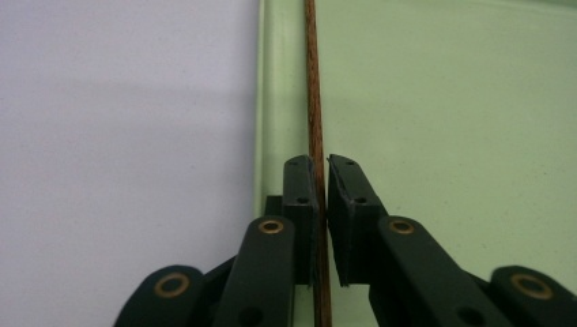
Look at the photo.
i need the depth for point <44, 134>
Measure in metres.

0.118 m from the camera.

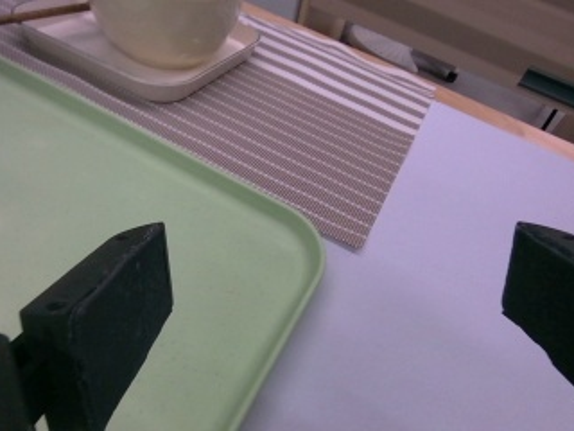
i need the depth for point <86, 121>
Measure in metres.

0.245 m from the camera.

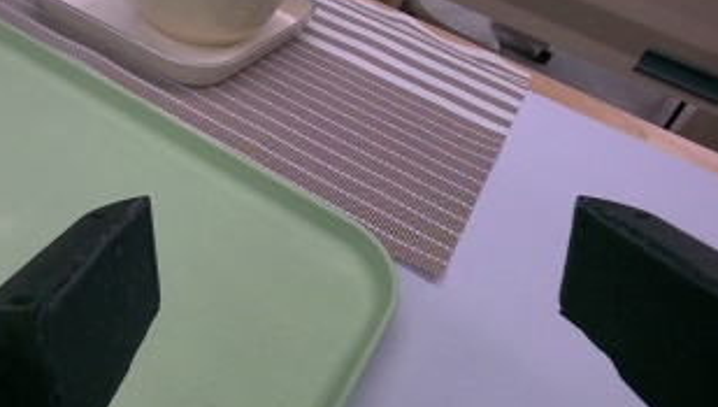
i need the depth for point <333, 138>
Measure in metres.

0.290 m from the camera.

